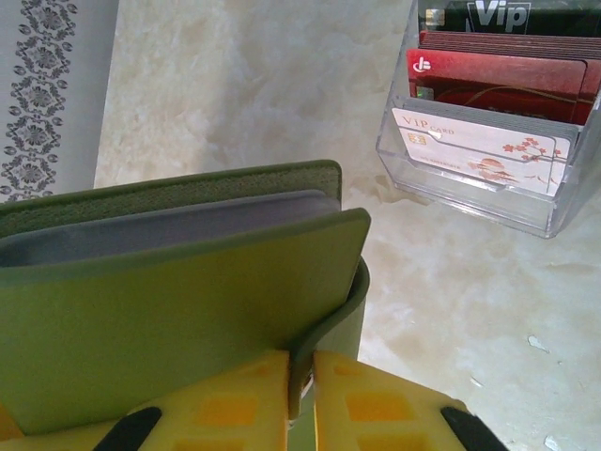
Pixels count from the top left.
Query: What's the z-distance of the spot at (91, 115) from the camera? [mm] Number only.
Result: 623
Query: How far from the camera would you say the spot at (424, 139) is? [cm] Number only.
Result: 22.4
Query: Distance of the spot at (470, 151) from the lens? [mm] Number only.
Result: 208
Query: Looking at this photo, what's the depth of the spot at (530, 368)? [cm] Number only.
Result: 21.2
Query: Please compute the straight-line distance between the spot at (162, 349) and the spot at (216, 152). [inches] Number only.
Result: 13.8
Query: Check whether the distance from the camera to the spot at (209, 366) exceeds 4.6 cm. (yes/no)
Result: Yes
